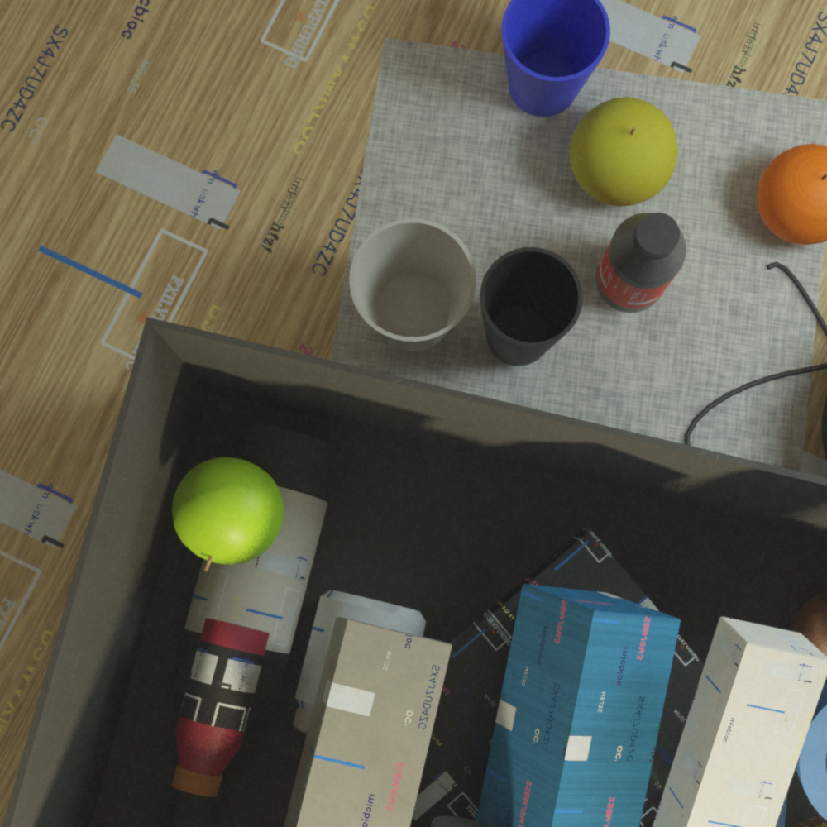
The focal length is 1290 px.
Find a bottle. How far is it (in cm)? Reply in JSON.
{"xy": [217, 704], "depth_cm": 83.0}
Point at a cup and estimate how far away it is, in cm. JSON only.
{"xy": [552, 50], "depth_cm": 102.4}
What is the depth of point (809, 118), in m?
1.024
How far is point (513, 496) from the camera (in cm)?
97.2
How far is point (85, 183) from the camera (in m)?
1.016
